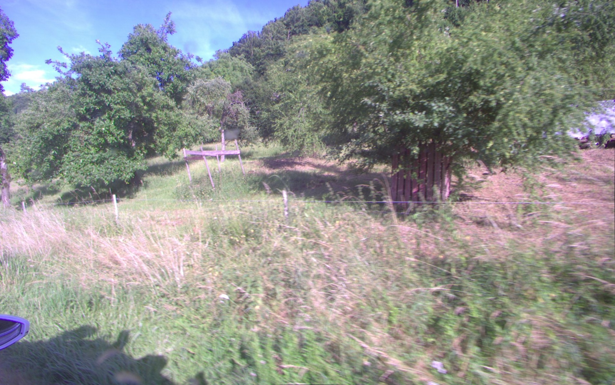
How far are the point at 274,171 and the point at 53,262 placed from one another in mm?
11502

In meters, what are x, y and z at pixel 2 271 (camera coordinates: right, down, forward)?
(-5.09, 1.16, 5.24)

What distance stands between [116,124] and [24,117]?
387 centimetres

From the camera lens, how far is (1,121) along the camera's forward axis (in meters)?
15.5

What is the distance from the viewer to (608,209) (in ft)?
25.2

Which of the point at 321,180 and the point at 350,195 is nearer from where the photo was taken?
the point at 350,195

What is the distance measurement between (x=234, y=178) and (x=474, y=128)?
29.8 ft

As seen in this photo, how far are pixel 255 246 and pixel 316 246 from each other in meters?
1.00

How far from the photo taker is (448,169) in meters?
8.39

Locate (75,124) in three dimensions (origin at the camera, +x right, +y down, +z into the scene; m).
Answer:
(-10.21, -3.09, 13.79)

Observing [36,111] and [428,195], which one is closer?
[428,195]

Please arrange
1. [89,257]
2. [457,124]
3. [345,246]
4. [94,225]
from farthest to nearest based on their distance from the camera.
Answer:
[94,225]
[457,124]
[89,257]
[345,246]

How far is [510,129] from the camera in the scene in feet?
17.4

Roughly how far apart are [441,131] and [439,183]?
1283 millimetres

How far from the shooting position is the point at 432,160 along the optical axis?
818cm

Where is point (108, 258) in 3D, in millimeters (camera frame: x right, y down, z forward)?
(-3378, 973, 5314)

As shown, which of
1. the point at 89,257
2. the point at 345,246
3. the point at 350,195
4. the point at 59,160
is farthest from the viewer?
the point at 59,160

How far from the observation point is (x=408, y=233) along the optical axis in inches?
281

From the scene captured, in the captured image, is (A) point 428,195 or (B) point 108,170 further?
(B) point 108,170

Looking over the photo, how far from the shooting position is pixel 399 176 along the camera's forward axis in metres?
8.74

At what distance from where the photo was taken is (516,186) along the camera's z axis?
1083 cm

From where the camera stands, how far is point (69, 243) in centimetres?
654

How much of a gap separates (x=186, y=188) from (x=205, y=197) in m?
1.09
